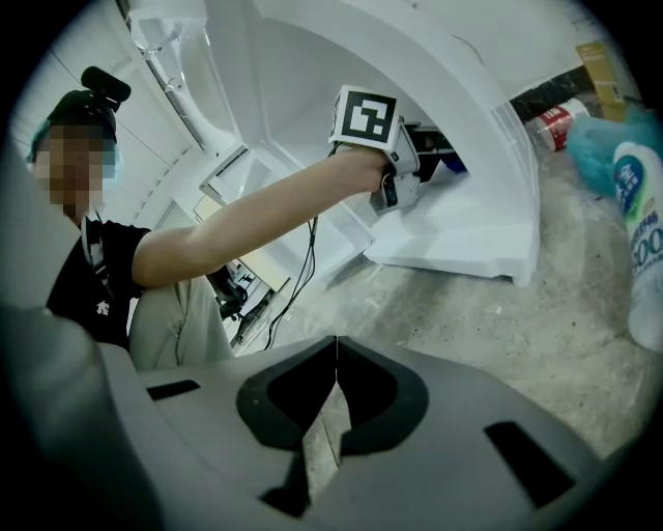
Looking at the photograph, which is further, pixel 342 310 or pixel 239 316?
pixel 239 316

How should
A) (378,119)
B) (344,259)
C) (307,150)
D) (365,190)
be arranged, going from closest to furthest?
1. (378,119)
2. (365,190)
3. (307,150)
4. (344,259)

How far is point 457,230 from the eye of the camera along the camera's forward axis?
0.514 feet

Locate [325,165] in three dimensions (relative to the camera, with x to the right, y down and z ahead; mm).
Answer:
(-9, -116, 168)

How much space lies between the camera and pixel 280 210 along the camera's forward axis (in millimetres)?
181

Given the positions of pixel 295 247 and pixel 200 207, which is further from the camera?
pixel 200 207

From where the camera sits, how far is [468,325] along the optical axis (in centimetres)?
12.2

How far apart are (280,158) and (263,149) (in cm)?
4.7

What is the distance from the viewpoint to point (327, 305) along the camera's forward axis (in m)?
0.45

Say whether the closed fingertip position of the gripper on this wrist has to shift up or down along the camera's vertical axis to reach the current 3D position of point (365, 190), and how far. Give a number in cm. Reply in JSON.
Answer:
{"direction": "up", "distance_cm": 14.9}

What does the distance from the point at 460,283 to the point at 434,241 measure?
63 mm

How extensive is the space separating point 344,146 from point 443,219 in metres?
0.15

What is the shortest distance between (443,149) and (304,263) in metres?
0.47

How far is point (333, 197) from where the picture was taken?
0.19 meters

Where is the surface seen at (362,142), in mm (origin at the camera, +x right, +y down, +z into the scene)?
(31, -130, 144)

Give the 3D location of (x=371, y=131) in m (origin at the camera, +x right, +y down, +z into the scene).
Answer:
(0.040, -0.139, 0.134)

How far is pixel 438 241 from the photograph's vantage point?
177mm

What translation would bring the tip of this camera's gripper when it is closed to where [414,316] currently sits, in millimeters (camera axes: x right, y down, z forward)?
(115, 18, 81)

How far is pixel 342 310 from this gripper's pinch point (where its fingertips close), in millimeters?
264

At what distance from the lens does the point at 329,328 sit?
352mm

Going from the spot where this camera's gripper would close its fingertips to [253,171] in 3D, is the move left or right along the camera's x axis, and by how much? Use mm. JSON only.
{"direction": "left", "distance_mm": 186}

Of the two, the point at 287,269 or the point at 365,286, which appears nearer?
the point at 365,286

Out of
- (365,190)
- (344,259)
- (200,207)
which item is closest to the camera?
(365,190)

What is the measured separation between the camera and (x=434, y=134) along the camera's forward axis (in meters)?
0.13

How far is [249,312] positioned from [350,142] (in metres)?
2.55

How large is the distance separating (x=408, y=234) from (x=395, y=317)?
0.14m

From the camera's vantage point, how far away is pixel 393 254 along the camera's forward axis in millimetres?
257
